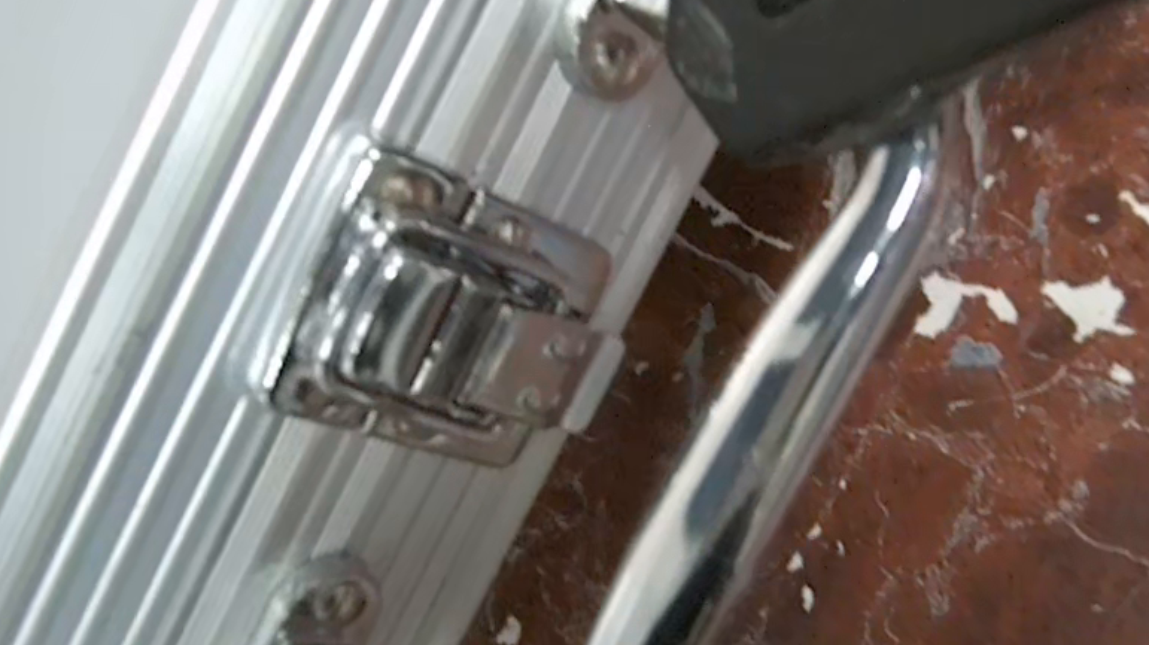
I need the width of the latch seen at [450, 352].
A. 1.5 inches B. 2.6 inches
A.
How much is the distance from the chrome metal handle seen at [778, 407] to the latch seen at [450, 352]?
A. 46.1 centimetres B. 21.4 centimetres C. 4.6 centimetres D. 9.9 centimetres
C.
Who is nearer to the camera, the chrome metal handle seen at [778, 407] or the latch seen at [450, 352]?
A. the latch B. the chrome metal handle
B.
